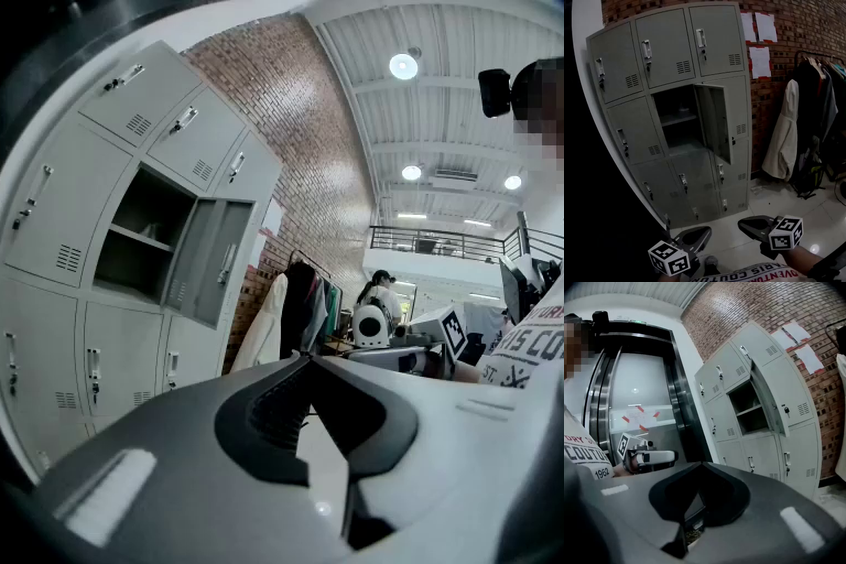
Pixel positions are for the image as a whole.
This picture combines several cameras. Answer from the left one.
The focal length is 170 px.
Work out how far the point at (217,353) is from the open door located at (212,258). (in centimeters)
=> I get 47.8 centimeters.
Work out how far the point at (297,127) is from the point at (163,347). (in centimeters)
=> I get 249.8 centimeters.
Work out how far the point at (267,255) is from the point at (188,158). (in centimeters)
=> I get 116.9 centimeters.
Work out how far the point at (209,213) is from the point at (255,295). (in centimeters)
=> I get 108.8 centimeters.
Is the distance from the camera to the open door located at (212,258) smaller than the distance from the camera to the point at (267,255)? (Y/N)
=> Y.
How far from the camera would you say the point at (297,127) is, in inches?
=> I'd say 64.3 inches.
